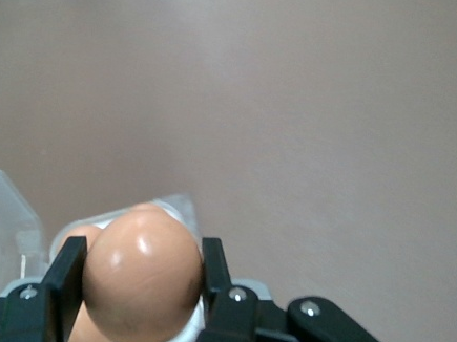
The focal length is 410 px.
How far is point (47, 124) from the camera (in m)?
0.429
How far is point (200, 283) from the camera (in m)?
0.133
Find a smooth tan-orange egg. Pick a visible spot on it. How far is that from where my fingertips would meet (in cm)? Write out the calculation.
Where the fingertips would meet: at (145, 260), depth: about 16.4 cm
Smooth tan-orange egg: at (143, 268), depth: about 12.4 cm
Forward = object depth - fingertip depth = 12.4 - 16.4 = -4.0 cm
Right of the fingertips: about 0.2 cm
Down from the fingertips: about -1.2 cm
Distance = sqrt(forward^2 + right^2 + down^2) = sqrt((-4.0)^2 + 0.2^2 + (-1.2)^2) = 4.2 cm
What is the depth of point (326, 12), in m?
0.447
